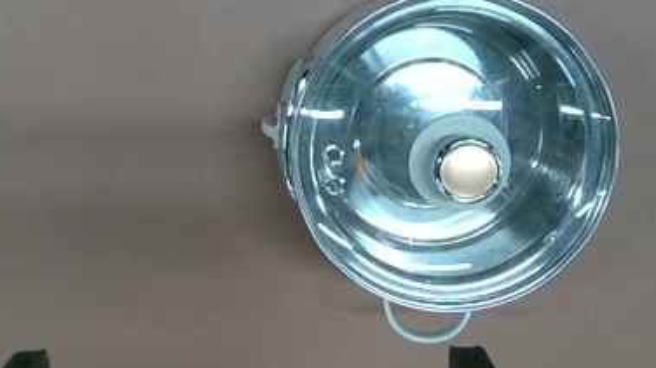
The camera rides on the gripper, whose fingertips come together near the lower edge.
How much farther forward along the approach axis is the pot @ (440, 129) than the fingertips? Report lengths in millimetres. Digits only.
299
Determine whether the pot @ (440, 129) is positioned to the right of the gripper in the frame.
Yes.
